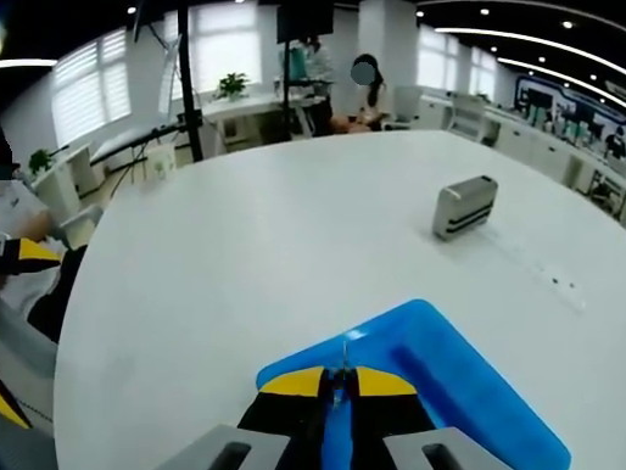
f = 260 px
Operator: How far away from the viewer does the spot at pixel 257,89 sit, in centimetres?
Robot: 376 centimetres
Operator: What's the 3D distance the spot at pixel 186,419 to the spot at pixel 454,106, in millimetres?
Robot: 3125 millimetres
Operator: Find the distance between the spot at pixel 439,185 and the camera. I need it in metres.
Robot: 0.44 metres
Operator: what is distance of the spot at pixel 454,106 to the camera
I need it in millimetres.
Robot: 2283 millimetres
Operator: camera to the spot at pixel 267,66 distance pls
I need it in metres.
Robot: 3.60 metres
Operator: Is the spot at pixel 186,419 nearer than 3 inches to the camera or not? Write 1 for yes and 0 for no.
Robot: 0
